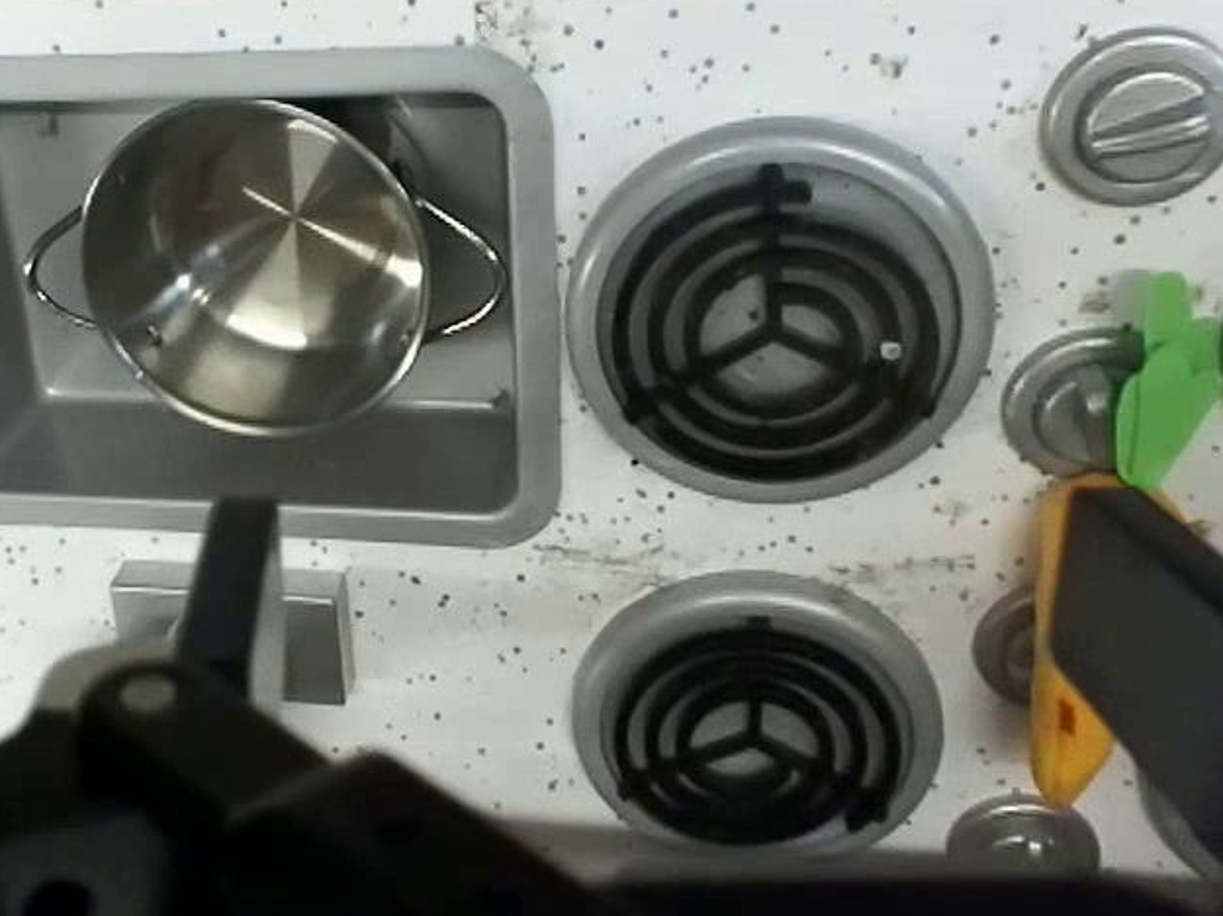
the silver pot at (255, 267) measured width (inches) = 5.1
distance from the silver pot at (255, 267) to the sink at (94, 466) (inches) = 4.5
